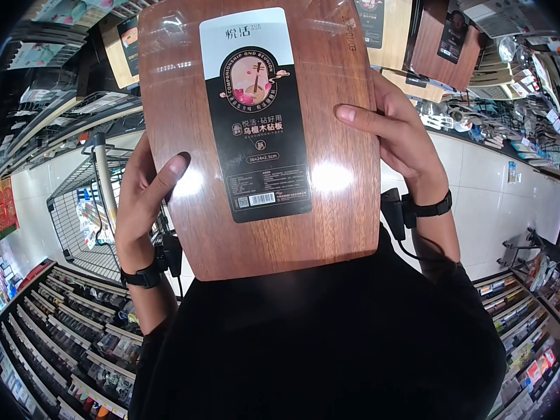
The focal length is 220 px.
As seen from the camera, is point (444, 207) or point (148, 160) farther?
point (444, 207)

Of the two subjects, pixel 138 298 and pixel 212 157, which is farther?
pixel 138 298

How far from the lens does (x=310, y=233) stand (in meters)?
0.239

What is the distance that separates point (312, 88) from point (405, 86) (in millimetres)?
702

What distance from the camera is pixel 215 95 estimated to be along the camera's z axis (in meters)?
0.178

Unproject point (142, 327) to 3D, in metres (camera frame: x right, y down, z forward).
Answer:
(-0.239, 0.201, 0.275)

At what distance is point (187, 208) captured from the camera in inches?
8.69

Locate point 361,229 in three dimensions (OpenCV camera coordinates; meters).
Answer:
(0.096, 0.023, 0.240)

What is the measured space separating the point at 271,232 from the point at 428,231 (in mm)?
223

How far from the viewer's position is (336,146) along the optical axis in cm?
20.3

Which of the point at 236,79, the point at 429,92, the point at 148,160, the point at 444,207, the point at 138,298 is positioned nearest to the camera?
the point at 236,79

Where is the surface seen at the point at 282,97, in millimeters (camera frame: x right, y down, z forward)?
(2, -106, 183)

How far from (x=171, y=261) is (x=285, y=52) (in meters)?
0.315

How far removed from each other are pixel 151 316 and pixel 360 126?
384 millimetres

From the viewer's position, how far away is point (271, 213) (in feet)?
0.747

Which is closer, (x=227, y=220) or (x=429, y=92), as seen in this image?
(x=227, y=220)

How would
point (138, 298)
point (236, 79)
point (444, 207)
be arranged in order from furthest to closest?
1. point (138, 298)
2. point (444, 207)
3. point (236, 79)

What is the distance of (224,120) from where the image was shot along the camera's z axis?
7.42 inches

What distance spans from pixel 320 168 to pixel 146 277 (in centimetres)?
26.8

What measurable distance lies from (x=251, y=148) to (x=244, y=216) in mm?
71

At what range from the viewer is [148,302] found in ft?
0.854

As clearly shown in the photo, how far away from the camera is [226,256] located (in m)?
0.246

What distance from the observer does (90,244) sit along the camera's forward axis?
2.482 feet
